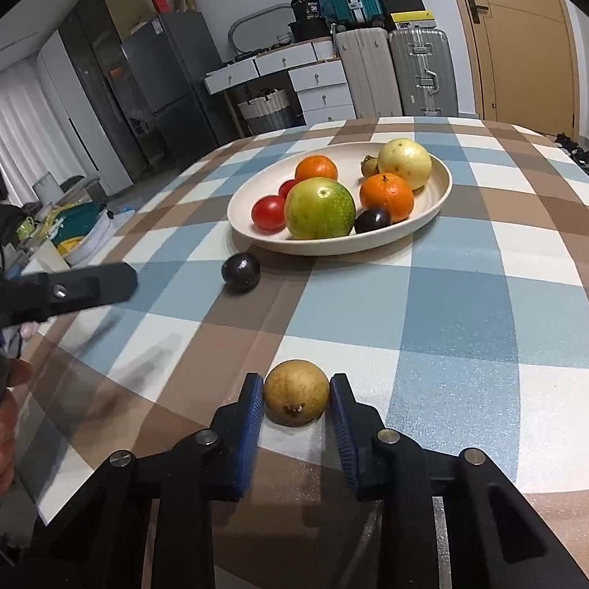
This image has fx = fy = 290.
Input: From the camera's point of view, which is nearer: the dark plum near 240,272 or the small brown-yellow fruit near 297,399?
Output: The small brown-yellow fruit
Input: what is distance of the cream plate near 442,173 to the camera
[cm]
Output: Around 22.8cm
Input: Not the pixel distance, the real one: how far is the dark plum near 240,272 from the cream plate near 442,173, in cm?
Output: Around 20.8cm
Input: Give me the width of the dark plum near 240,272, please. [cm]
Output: Around 2.9cm
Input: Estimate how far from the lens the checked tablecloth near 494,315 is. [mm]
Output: Around 149mm
